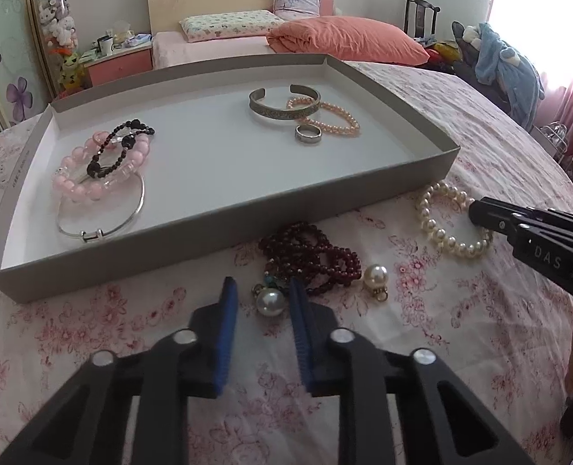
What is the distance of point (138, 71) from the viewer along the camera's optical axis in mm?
1338

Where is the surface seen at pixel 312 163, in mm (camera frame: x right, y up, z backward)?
(19, 49, -191)

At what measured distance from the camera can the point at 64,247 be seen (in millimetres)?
124

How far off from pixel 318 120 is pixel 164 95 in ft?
0.512

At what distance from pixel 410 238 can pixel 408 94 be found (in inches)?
10.34

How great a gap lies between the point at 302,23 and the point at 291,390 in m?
1.321

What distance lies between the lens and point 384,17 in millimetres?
2031

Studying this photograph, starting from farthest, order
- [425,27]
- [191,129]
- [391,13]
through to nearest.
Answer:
1. [391,13]
2. [425,27]
3. [191,129]

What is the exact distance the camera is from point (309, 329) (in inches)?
3.31

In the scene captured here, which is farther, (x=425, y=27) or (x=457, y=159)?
(x=425, y=27)

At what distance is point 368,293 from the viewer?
136mm

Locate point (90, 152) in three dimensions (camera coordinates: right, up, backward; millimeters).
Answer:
(-152, 61, -166)

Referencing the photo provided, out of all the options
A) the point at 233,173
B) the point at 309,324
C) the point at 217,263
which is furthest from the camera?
the point at 233,173

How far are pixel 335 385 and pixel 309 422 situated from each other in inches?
1.84

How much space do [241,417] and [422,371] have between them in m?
0.074

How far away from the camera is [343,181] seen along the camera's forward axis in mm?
134

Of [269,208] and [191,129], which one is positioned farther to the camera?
[191,129]

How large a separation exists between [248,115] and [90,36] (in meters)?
2.062

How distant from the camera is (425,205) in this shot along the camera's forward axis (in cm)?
17.5

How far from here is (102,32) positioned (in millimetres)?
1196

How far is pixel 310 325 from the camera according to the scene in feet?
0.284

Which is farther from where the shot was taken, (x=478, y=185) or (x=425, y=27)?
(x=425, y=27)

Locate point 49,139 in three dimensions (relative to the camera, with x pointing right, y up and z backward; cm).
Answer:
(-22.0, 8.5, -17.2)
